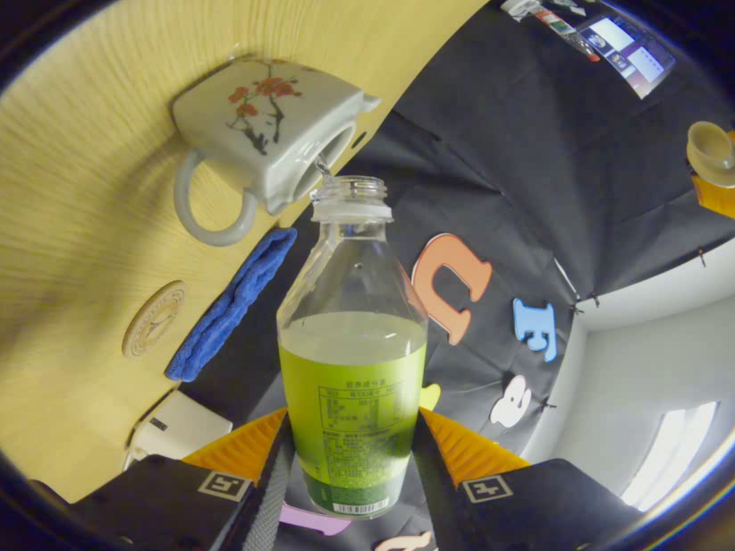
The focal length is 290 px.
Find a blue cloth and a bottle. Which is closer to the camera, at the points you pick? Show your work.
Blue cloth: at (211, 332), depth ≈ 40.9 cm
Bottle: at (350, 314), depth ≈ 10.0 cm
Compare the depths: 10.0 < 40.9
Closer to the camera: bottle
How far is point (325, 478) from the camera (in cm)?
10.5
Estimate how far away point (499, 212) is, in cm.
107.4
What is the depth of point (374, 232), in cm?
11.1
